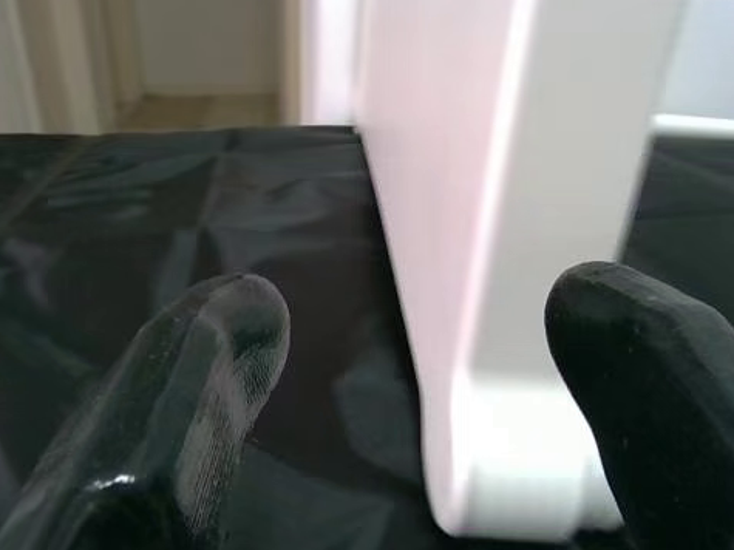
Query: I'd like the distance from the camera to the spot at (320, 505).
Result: approximately 18.9 centimetres
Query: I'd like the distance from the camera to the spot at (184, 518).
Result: approximately 6.1 centimetres
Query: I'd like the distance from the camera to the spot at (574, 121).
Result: approximately 14.9 centimetres
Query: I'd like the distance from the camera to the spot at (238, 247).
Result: approximately 34.8 centimetres
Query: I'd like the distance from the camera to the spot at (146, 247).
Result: approximately 34.2 centimetres
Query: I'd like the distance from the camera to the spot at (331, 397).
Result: approximately 23.5 centimetres
